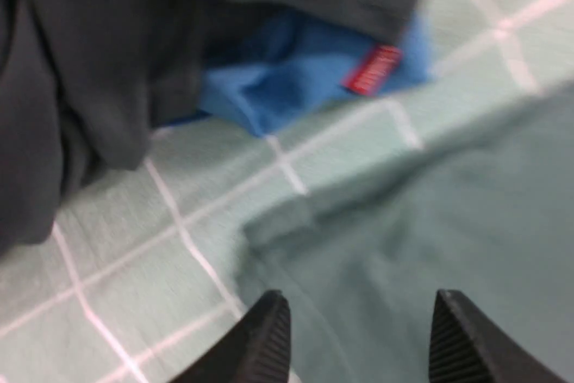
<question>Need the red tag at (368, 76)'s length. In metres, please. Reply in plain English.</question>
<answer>Lengthwise, the red tag at (368, 76) comes in at around 0.022 m.</answer>
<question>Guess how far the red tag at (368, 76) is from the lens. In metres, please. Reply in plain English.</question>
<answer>The depth of the red tag at (368, 76) is 0.184 m.</answer>
